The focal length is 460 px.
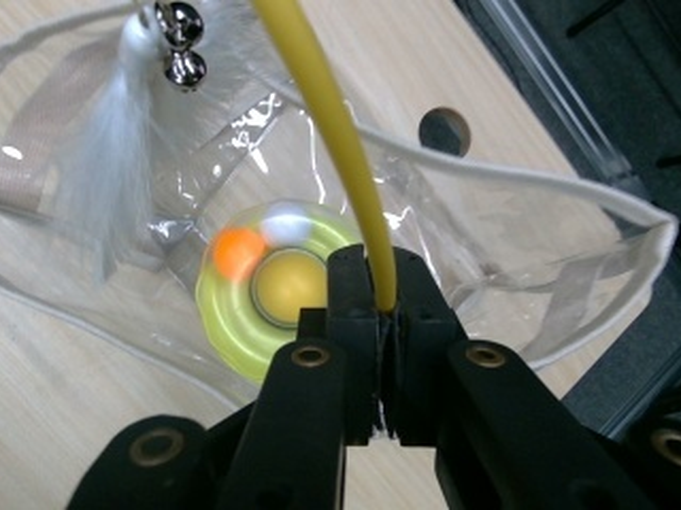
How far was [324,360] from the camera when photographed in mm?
72

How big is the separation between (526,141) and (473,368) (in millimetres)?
403

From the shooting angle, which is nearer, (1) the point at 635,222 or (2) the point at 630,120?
(1) the point at 635,222

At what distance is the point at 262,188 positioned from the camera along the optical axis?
36.2cm

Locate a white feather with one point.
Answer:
[109, 160]

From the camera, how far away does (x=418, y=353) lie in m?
0.079

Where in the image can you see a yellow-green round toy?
(275, 292)

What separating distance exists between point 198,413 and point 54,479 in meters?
0.106

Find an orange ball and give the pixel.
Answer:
[237, 251]

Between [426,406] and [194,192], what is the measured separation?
11.99 inches

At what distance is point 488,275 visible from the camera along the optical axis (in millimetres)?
400

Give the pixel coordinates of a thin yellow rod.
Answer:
(333, 117)

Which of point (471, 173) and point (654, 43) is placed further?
point (654, 43)

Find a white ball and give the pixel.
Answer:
(288, 226)

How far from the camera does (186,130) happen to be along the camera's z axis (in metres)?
0.347

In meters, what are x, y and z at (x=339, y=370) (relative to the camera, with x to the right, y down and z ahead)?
(0.000, 0.017, 0.069)

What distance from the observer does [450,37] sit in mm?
410

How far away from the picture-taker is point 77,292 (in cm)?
32.8

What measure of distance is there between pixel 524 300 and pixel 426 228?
0.113m

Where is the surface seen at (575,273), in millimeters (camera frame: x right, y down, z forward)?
(118, 9, 235)

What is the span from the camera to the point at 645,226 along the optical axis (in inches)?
7.74

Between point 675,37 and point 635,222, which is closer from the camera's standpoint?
point 635,222
